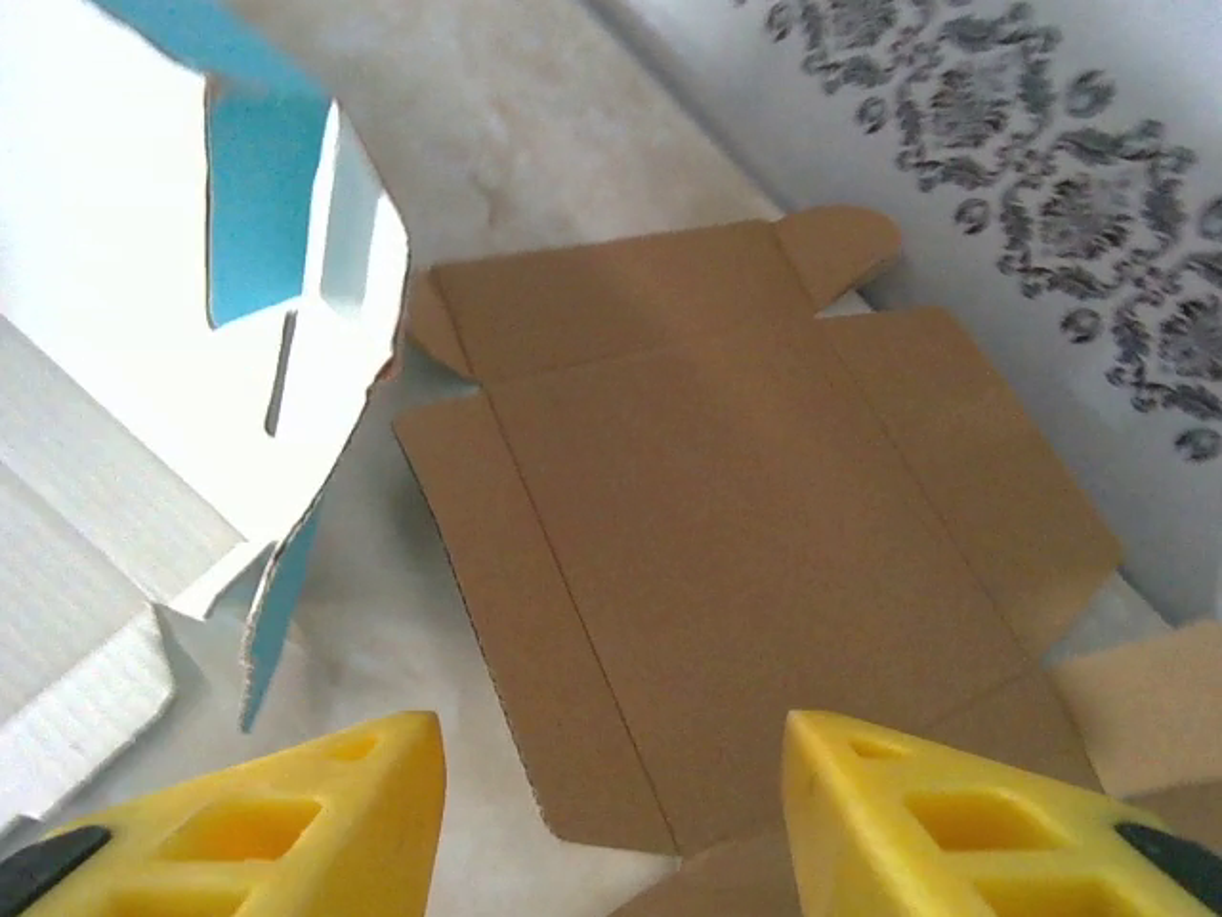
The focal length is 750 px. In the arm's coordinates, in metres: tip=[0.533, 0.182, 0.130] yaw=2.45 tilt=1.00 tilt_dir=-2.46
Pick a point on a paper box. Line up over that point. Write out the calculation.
Paper box: pixel (205, 249)
Spot straight below the gripper: (479, 822)
Error right in the picture ≈ -0.067 m
Error up in the picture ≈ 0.077 m
Picture right, in the arm's axes = (cos(yaw), sin(yaw)) = (cos(2.45), sin(2.45)) = (-0.770, 0.638)
Picture up, in the arm's axes = (-sin(yaw), cos(yaw)) = (-0.638, -0.770)
Move = error right * picture right + error up * picture up = -0.067 * (-0.770, 0.638) + 0.077 * (-0.638, -0.770) = (0.002, -0.102) m
Goal = tip + move = (0.533, 0.182) + (0.002, -0.102) = (0.535, 0.080) m
Distance to move = sqrt(0.002^2 + (-0.102)^2) = 0.102 m
Lined up before the move (within 0.02 m)? 0.102 >= 0.02, so no
